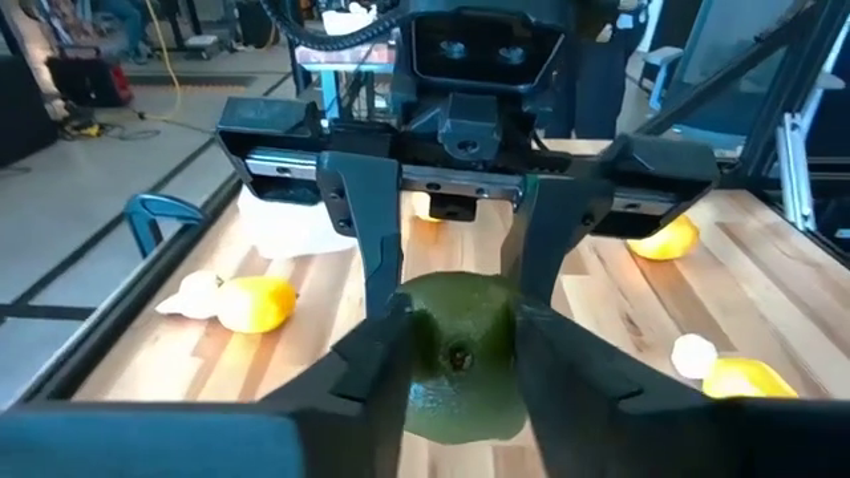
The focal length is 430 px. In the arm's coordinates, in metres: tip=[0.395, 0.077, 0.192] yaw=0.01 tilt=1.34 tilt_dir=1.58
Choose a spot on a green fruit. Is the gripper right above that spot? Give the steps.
Green fruit: at (465, 404)
Spot straight below the gripper: (467, 317)
Gap right in the image ≈ -0.002 m
Gap up in the image ≈ -0.016 m
Image right, in the arm's axes = (cos(yaw), sin(yaw)) = (cos(0.01), sin(0.01)) = (1.000, 0.010)
Image up, in the arm's axes = (-sin(yaw), cos(yaw)) = (-0.010, 1.000)
Move = gap right × image right + gap up × image up = -0.002 × (1.000, 0.010) + (-0.016) × (-0.010, 1.000) = (-0.002, -0.016) m
Goal = tip + move = (0.395, 0.077) + (-0.002, -0.016) = (0.393, 0.061) m
Distance to move = √((-0.002)² + (-0.016)²) = 0.016 m
Lined up (within 0.02 m)? 0.016 < 0.02, so yes
